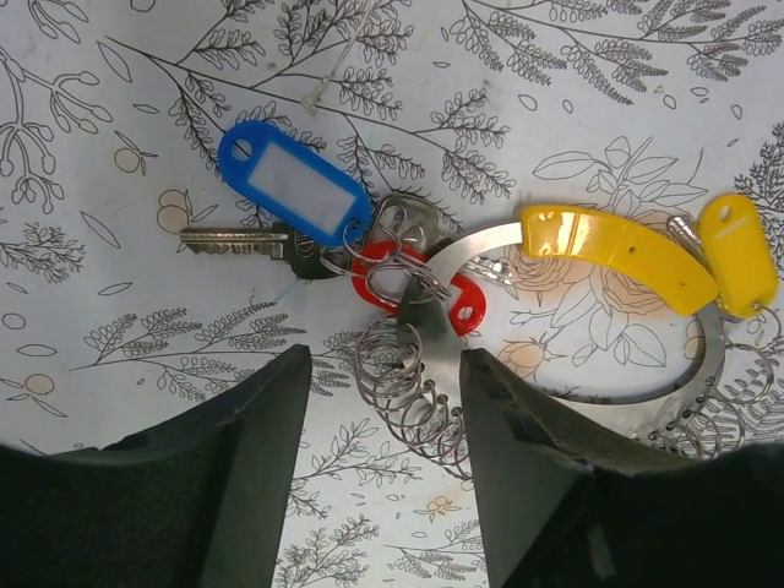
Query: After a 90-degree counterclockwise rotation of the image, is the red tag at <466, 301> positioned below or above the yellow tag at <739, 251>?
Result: Below
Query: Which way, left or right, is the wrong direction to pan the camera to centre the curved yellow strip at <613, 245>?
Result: Left
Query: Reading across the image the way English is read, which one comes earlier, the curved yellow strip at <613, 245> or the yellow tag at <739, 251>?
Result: The curved yellow strip
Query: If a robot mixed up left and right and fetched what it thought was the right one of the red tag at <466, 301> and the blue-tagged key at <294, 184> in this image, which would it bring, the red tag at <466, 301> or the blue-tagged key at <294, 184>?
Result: The blue-tagged key
